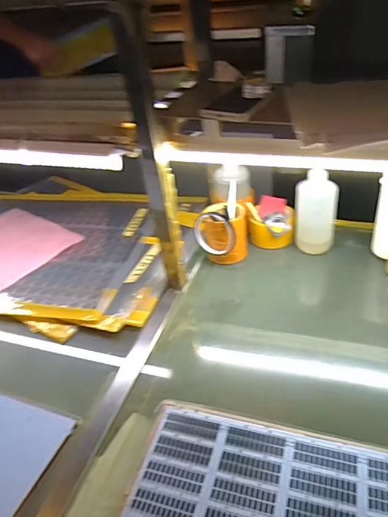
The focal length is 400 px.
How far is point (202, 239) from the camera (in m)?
0.77
